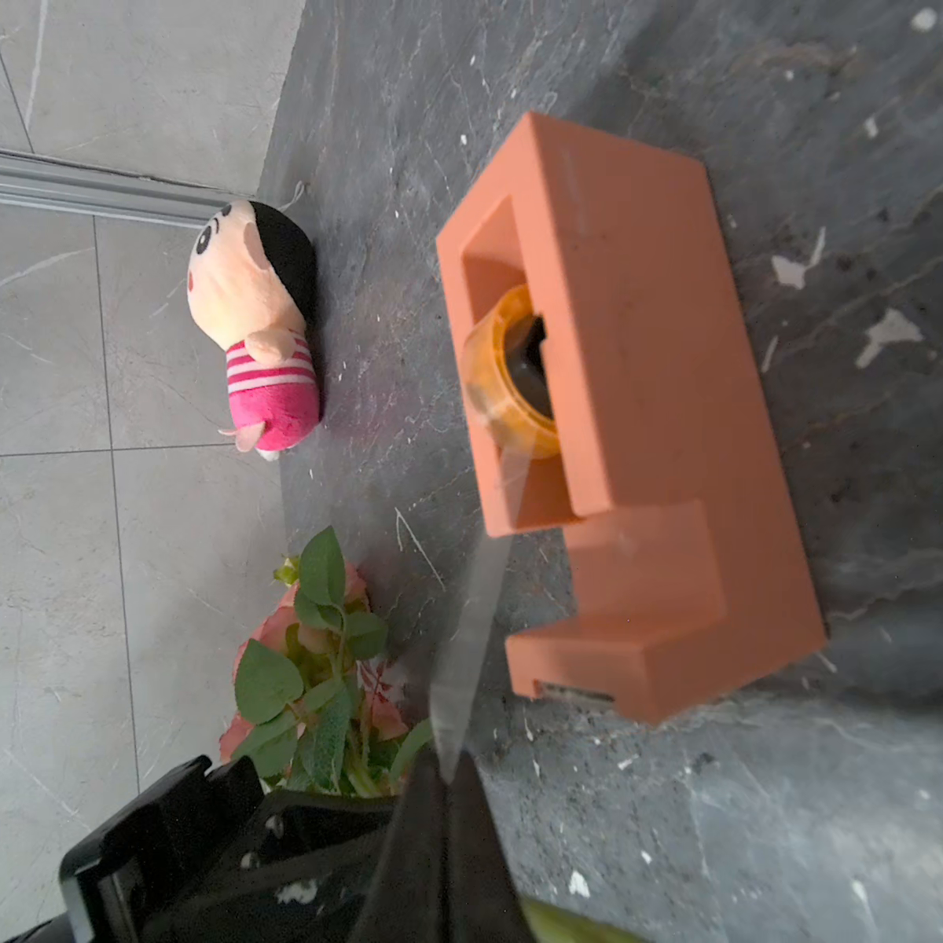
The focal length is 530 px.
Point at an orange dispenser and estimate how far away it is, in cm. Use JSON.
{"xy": [649, 408], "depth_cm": 10.4}
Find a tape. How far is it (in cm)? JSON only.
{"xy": [510, 392], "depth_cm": 11.0}
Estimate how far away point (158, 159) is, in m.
0.599
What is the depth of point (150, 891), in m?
0.160
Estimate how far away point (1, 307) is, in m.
0.572
